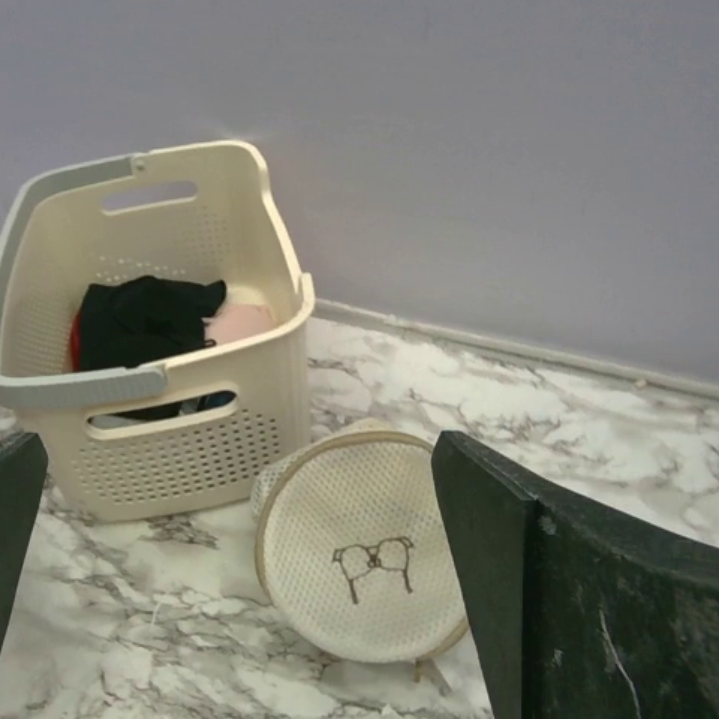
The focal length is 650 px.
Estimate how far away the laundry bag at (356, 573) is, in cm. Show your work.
True span ~ 15.3 cm
Endpoints: (329, 438), (375, 661)
Apparent span = sqrt((375 - 329)**2 + (661 - 438)**2) = 228 px
Distance from the camera = focal length * true span / apparent span = 650 * 15.3 / 228 = 43.6 cm
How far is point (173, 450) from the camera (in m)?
0.53
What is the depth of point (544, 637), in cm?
9.3
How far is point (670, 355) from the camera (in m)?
0.65
